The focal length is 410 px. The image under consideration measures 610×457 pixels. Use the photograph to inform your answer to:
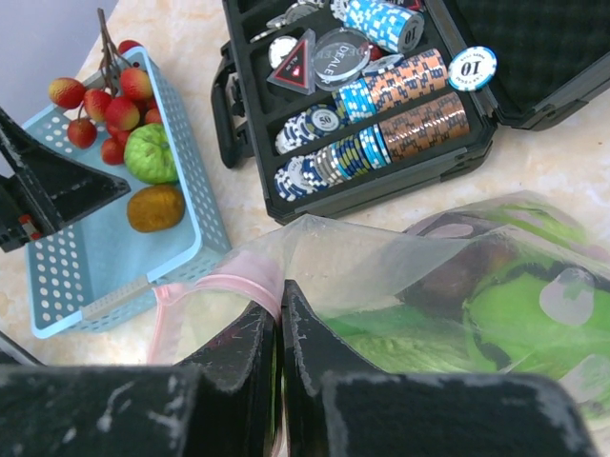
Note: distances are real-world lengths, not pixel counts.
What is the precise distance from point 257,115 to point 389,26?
153mm

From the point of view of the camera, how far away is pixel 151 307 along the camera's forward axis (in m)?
0.454

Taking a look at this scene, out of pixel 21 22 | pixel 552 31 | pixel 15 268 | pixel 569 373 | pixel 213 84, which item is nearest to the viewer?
pixel 569 373

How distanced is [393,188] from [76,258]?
39.2cm

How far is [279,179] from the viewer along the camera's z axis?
0.395 metres

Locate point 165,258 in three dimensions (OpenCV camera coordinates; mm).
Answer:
(-163, 35, 476)

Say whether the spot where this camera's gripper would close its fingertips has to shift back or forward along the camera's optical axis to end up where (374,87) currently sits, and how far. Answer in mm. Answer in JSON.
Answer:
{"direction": "forward", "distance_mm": 225}

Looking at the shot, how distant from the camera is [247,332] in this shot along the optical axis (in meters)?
0.094

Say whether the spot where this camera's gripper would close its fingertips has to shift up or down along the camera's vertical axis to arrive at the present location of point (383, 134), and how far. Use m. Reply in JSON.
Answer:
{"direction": "up", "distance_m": 0.102}

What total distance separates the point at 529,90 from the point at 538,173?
0.076 metres

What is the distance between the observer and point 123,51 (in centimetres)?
50.1

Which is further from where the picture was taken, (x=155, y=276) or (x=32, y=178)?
(x=155, y=276)

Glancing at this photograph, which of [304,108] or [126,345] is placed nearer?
[304,108]

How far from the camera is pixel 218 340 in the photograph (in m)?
0.090

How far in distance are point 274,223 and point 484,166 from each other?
0.705 feet

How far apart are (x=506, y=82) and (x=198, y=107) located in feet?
1.189

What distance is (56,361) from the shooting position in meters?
0.490

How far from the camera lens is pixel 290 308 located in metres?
0.111

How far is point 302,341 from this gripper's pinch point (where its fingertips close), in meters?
0.060

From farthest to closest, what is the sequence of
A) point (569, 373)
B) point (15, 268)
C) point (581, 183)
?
point (15, 268) → point (581, 183) → point (569, 373)

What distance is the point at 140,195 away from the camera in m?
0.462

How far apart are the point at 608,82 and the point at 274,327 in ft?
1.078

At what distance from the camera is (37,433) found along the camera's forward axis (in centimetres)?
3.0

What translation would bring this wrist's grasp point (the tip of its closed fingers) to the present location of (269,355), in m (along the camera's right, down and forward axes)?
(0.002, 0.004, -0.067)

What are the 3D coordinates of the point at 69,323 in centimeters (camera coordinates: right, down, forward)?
(-23.2, 9.3, 39.5)

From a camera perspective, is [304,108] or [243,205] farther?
[243,205]

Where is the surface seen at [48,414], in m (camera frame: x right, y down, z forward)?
(-0.020, 0.014, 0.030)
